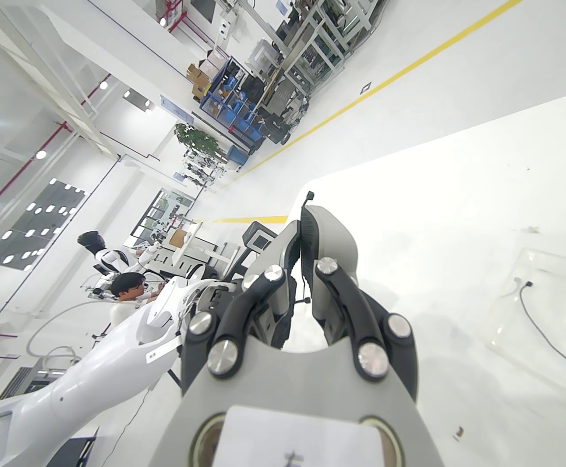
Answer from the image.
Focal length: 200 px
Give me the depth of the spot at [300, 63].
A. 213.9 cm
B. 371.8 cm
B

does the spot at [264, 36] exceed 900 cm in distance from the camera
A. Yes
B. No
B

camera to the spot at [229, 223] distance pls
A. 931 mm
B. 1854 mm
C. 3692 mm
C

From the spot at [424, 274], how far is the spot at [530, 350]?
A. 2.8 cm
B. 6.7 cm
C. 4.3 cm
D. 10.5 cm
D

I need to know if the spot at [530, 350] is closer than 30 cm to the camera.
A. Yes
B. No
A

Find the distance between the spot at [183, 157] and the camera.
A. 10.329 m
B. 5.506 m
B

